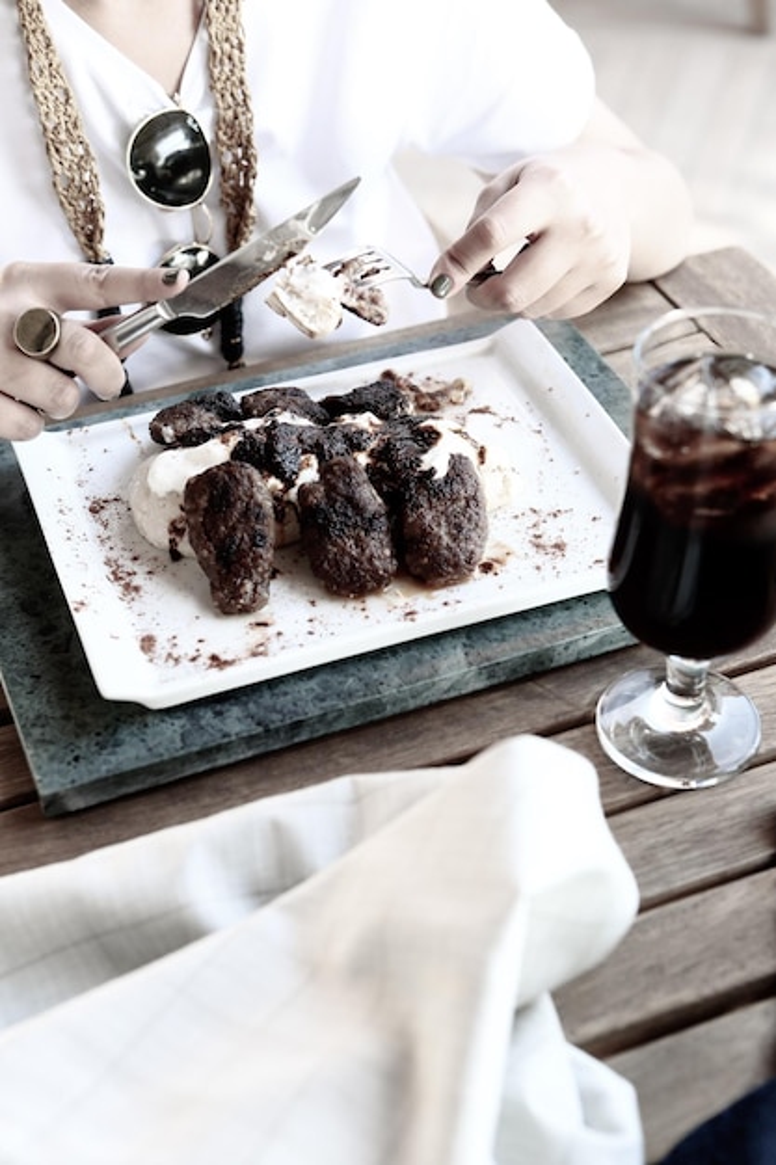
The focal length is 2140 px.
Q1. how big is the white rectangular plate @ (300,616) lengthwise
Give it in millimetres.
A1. Roughly 300 millimetres at its longest.

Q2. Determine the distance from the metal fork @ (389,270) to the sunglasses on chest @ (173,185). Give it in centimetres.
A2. Approximately 16.4 centimetres.

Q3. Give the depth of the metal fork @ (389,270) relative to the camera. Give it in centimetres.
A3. That's 122.0 centimetres.

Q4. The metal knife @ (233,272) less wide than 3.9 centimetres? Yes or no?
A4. Yes.

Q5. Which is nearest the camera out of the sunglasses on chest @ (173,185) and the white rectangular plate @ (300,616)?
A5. I'd say the white rectangular plate.

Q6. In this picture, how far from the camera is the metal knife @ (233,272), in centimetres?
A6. I'd estimate 117.1 centimetres.

